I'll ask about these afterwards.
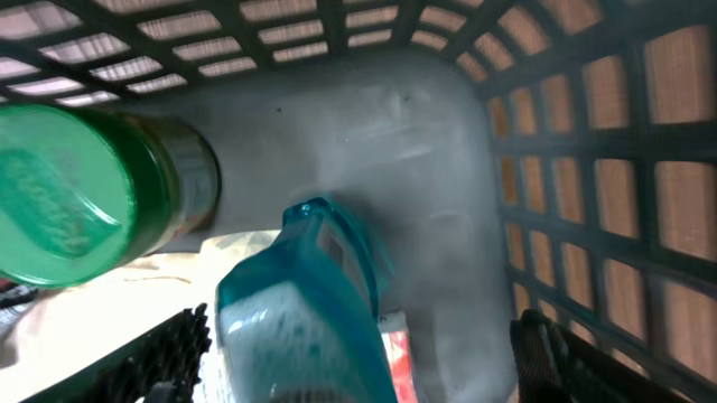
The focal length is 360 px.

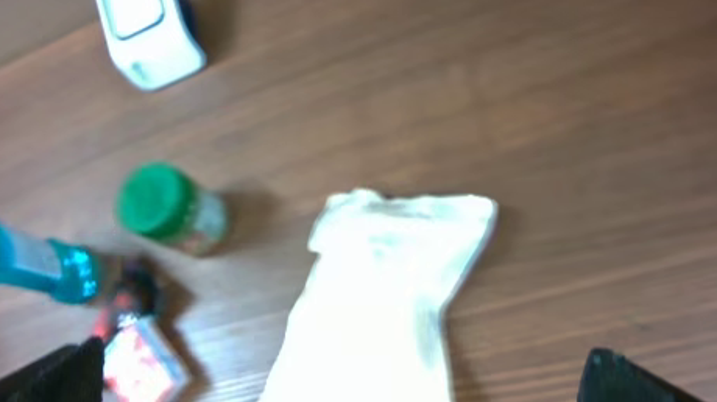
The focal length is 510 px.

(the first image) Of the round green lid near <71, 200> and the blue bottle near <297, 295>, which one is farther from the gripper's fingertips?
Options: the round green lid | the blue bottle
the round green lid

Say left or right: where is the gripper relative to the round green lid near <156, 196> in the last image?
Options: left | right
right

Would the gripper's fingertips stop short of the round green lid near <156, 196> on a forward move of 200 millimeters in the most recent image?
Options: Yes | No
Yes

